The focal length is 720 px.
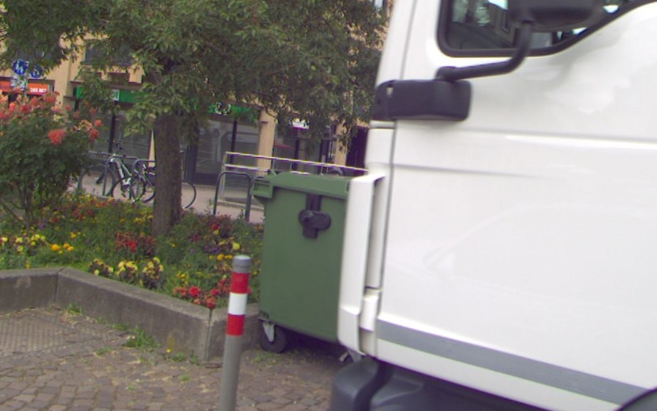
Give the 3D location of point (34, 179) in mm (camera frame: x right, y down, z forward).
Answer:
(-3210, -286, 8202)

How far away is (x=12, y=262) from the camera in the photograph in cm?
640

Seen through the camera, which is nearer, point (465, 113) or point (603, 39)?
point (603, 39)

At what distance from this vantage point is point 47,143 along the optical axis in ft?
25.6

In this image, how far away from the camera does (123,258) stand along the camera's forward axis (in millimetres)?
6732

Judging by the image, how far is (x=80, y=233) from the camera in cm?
819

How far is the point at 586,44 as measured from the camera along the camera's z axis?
60.1 inches

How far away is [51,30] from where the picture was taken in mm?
6271

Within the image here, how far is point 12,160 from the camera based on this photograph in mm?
7863

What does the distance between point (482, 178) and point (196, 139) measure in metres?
10.6

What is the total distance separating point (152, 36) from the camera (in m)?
5.56

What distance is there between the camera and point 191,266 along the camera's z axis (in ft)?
23.0

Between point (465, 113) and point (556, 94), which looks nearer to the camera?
point (556, 94)

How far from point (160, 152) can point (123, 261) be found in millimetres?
2267

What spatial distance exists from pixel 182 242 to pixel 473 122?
22.0 feet

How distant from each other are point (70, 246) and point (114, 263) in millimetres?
664

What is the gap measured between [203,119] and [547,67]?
37.2ft

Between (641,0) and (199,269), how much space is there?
5968 millimetres

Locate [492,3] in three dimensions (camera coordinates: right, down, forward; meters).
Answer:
(0.41, -0.49, 1.78)

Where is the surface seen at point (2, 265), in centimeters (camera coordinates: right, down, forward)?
(-282, 49, 657)
